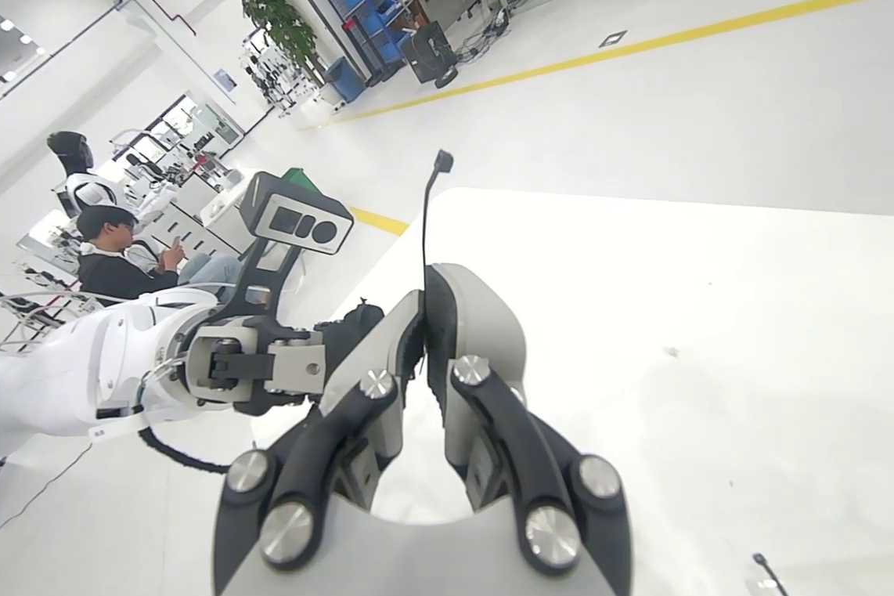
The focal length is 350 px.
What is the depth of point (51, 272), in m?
4.302
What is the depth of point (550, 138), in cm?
184.0
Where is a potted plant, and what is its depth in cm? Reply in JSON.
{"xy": [265, 7], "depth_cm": 414.8}
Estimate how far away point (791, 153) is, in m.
1.063
